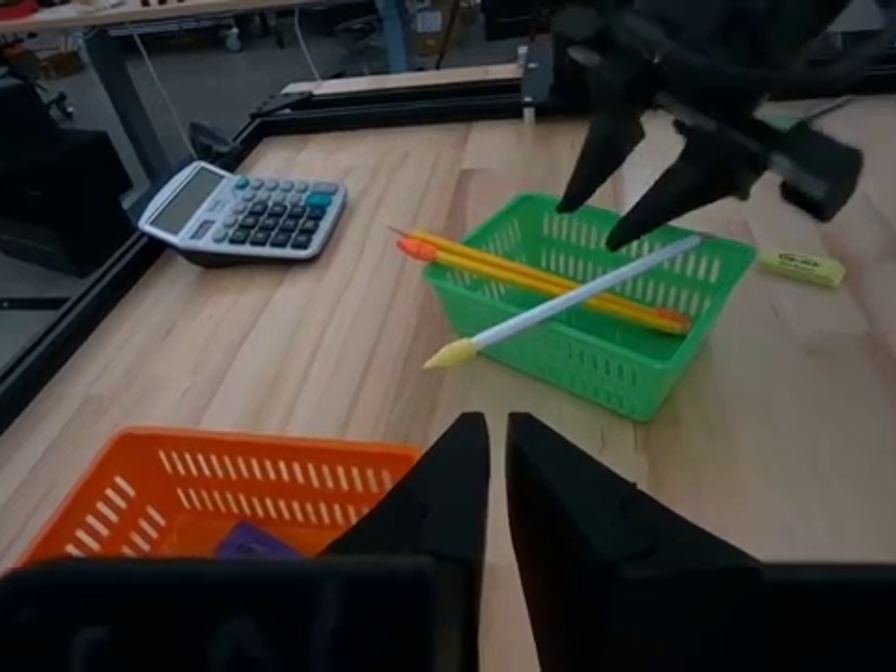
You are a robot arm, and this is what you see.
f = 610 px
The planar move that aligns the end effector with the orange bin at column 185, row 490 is 140 mm left and 113 mm down.
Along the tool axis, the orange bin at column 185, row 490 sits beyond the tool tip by 155 mm.
